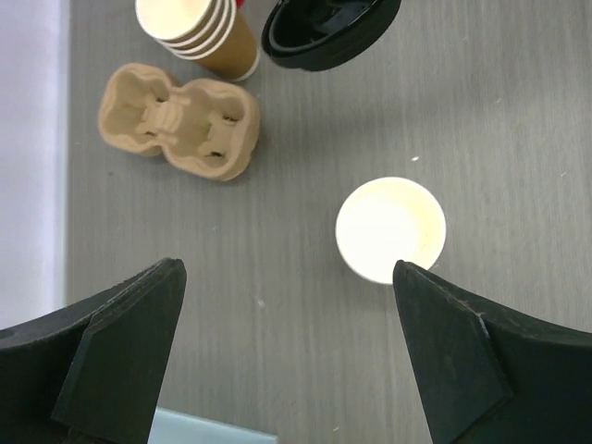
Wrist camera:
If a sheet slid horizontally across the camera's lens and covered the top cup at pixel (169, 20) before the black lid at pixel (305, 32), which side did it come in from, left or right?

Left.

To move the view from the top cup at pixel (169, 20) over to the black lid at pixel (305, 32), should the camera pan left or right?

Right.

